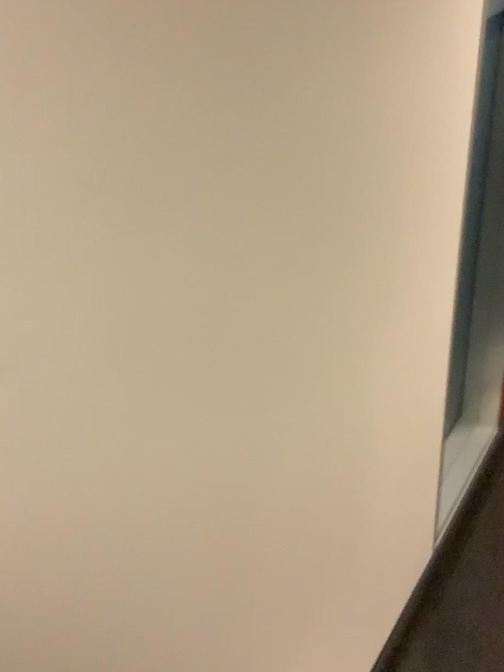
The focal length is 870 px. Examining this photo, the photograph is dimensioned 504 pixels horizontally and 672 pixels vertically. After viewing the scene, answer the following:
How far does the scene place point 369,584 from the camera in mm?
1416

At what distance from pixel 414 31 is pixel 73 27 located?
620 mm

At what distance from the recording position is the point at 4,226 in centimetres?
52

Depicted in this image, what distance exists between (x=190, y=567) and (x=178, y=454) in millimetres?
138

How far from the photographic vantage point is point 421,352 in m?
1.40

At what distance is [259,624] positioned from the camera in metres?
1.05

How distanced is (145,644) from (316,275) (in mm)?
403

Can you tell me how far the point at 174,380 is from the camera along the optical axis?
29.0 inches

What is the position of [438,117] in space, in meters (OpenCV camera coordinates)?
(0.26, -0.30, 1.19)

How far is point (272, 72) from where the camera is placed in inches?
29.7

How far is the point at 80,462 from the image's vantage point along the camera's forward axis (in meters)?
0.65

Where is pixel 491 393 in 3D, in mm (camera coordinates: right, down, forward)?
(553, 131, 2043)

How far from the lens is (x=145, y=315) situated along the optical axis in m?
0.67

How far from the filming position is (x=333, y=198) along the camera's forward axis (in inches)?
36.7

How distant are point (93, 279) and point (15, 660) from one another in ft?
0.91

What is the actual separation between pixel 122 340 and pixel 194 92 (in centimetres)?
20

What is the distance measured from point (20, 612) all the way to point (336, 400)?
55cm

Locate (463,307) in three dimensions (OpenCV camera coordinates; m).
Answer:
(0.42, -0.06, 1.75)

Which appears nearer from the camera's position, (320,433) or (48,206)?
(48,206)
